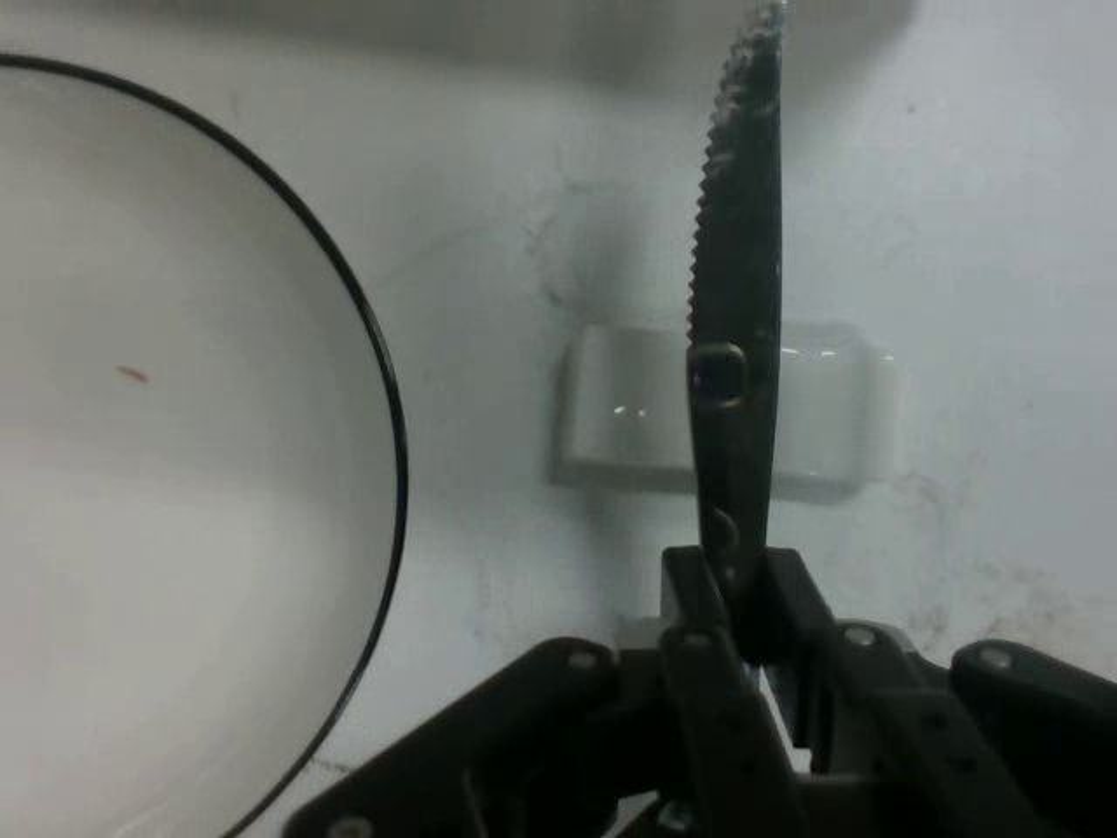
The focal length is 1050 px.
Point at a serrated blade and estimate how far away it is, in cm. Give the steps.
Pixel: (735, 283)
Edge pixels: (691, 280), (778, 281)
Apparent size = √((778 - 691)² + (281 - 280)²) = 87 px
True size ≈ 1.4 cm
Distance = focal length × true size / apparent size = 1050 × 1.4 / 87 = 16.9 cm
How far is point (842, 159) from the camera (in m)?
0.251
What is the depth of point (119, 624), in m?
0.237
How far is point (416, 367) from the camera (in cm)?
24.5
